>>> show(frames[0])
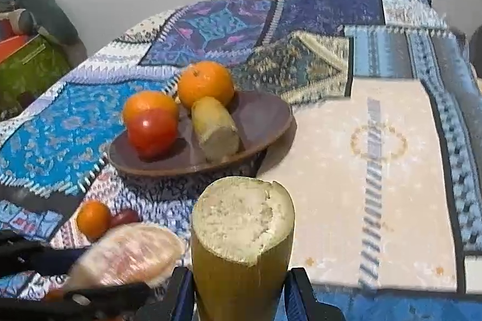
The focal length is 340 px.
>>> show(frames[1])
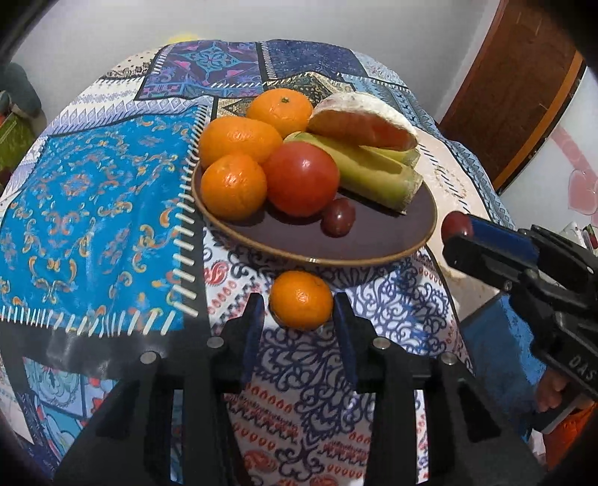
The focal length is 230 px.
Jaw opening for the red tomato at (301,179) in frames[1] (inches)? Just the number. 1.7
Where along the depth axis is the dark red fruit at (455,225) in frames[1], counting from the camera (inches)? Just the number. 4.0
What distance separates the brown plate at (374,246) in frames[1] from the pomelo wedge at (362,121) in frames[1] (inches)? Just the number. 3.2
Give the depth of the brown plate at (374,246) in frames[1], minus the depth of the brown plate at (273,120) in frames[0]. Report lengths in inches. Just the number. -7.5
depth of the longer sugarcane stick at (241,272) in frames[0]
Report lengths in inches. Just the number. 3.8
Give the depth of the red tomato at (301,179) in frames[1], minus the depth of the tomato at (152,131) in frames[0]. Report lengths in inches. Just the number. -7.2
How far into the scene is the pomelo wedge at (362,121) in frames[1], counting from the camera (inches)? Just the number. 5.1
